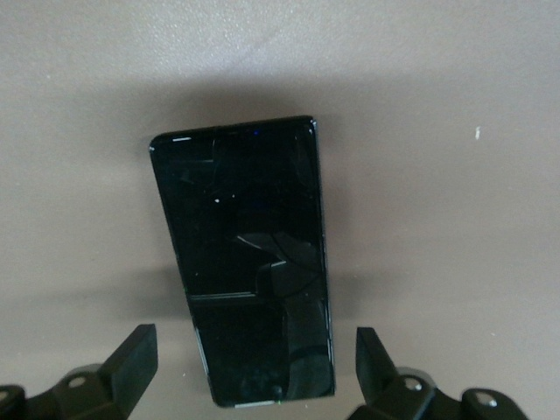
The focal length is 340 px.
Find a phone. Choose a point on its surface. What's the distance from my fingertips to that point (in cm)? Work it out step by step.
Where the fingertips would meet: pixel (259, 334), depth ≈ 16.4 cm
Phone: pixel (240, 185), depth ≈ 14.5 cm
Forward = object depth - fingertip depth = 14.5 - 16.4 = -1.9 cm
Right of the fingertips ≈ -0.7 cm
Down from the fingertips ≈ -7.1 cm
Distance = √(forward² + right² + down²) = √((-1.9)² + (-0.7)² + (-7.1)²) = 7.4 cm
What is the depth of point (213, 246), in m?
0.16
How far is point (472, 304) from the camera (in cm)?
19.4
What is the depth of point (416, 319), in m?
0.20
